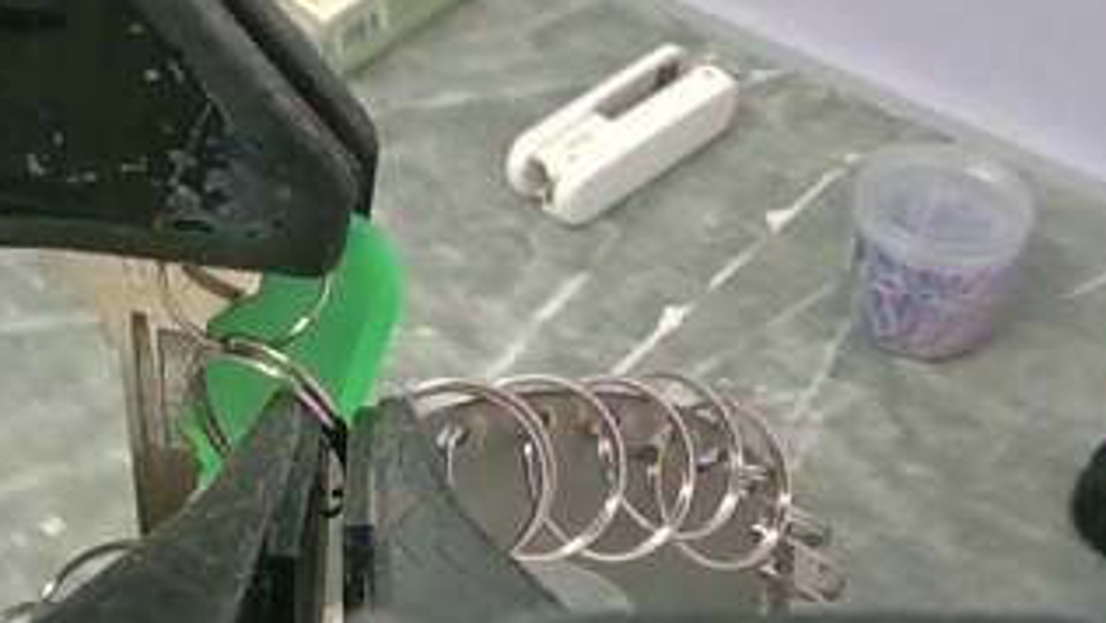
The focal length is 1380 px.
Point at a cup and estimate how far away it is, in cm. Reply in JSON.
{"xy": [943, 243], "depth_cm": 47.2}
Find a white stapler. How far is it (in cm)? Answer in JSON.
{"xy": [621, 138], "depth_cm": 55.5}
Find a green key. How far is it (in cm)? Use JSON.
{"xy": [362, 309], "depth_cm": 14.7}
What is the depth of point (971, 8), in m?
0.58
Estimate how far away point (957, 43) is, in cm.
59.8
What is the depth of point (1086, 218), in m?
0.55
